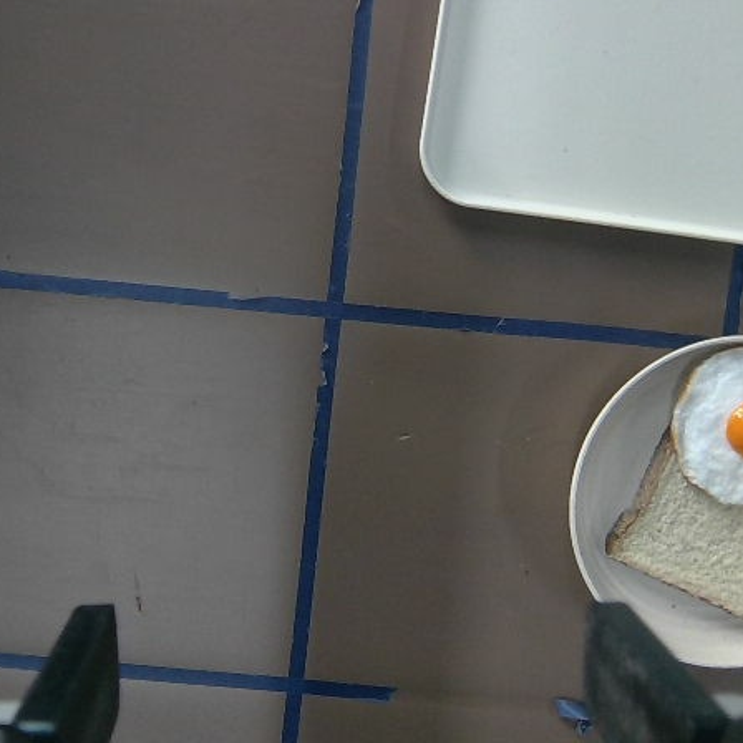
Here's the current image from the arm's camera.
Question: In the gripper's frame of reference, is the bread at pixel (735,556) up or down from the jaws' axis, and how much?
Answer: Move 10 cm down.

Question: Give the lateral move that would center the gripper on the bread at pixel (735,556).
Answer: Just about 25 cm to the right.

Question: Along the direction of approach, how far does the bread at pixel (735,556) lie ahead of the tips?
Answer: 29 cm along the approach axis.

